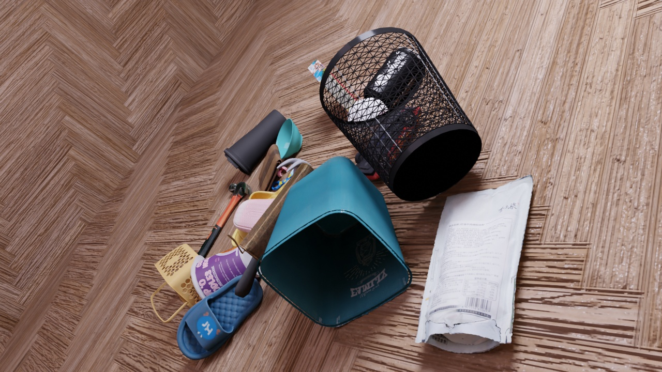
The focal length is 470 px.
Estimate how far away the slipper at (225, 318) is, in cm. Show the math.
Edge pixels: (181, 352), (256, 280)
Real size across the line of sight ≈ 21.7 cm
Size in the image = √((256 − 181)² + (352 − 280)²) = 104 px
Distance = focal length × real size / size in the image = 470 × 21.7 / 104 = 98.1 cm
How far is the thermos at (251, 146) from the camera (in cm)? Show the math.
Edge pixels: (283, 116), (233, 166)
Real size across the line of sight ≈ 22.2 cm
Size in the image = √((283 − 233)² + (166 − 116)²) = 71 px
Distance = focal length × real size / size in the image = 470 × 22.2 / 71 = 147.0 cm
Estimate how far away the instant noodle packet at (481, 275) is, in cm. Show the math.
Edge pixels: (485, 189), (463, 353)
Real size across the line of sight ≈ 23.5 cm
Size in the image = √((485 − 463)² + (353 − 189)²) = 165 px
Distance = focal length × real size / size in the image = 470 × 23.5 / 165 = 66.9 cm
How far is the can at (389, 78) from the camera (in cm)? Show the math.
Edge pixels: (416, 54), (380, 100)
Real size across the line of sight ≈ 14.0 cm
Size in the image = √((416 − 380)² + (100 − 54)²) = 58 px
Distance = focal length × real size / size in the image = 470 × 14.0 / 58 = 113.4 cm
